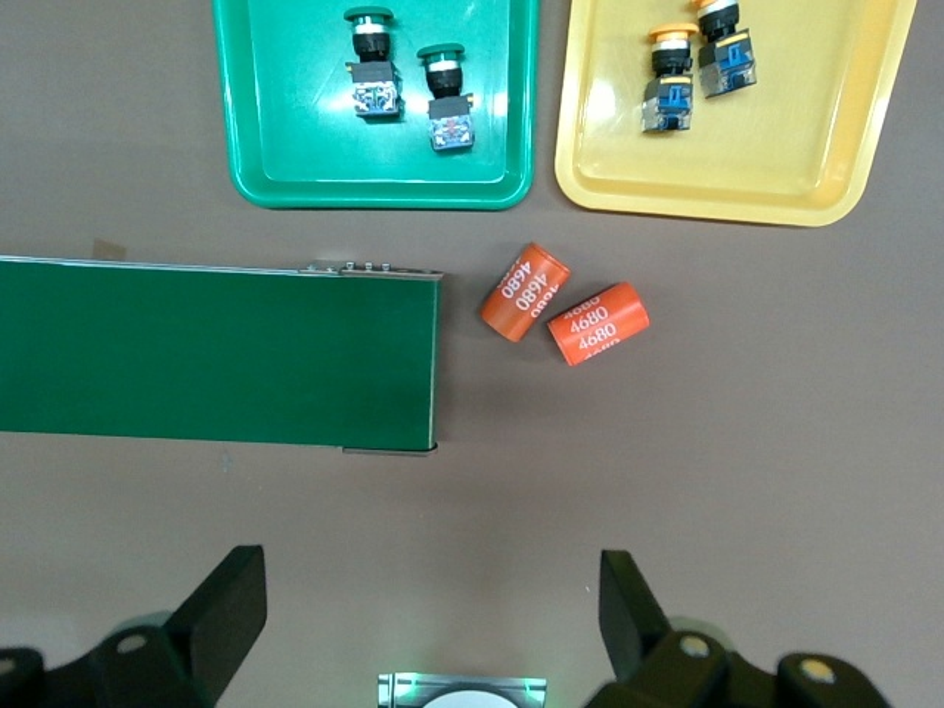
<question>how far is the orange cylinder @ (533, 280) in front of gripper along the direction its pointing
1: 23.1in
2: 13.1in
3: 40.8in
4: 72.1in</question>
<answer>2</answer>
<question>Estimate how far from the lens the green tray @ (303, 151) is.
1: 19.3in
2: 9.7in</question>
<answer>1</answer>
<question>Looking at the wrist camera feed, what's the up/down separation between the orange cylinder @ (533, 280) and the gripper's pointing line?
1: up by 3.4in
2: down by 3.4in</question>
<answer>1</answer>
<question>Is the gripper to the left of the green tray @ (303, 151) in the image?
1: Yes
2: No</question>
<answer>2</answer>
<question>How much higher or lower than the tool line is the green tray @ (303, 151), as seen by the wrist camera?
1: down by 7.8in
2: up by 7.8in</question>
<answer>2</answer>
